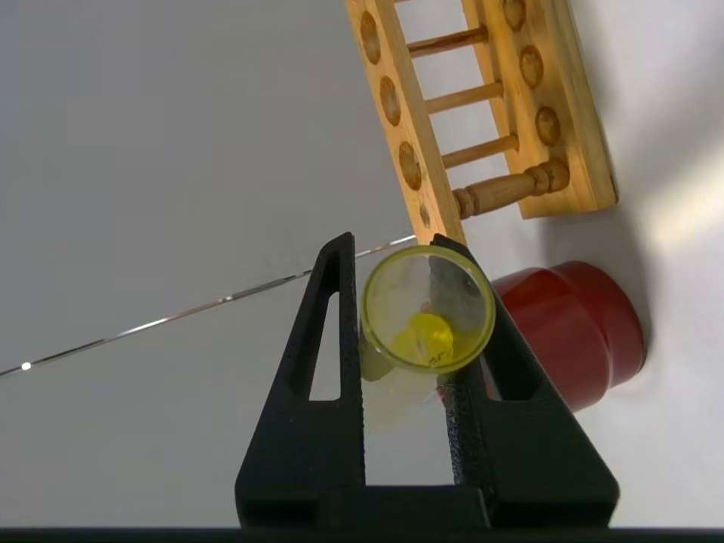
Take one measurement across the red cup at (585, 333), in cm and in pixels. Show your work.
True span ≈ 6.7 cm
Edges: (544, 268), (617, 383)
Span in the image = √((617 - 544)² + (383 - 268)²) = 136 px
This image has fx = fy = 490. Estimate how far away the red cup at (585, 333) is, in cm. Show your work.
Depth = focal length × true span / span in the image = 490 × 6.7 / 136 = 24.1 cm
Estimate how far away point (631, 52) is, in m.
0.194
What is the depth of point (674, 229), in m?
0.202
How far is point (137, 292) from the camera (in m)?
0.393
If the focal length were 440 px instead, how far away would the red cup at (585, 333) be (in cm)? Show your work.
Depth = focal length × true span / span in the image = 440 × 6.7 / 136 = 21.7 cm
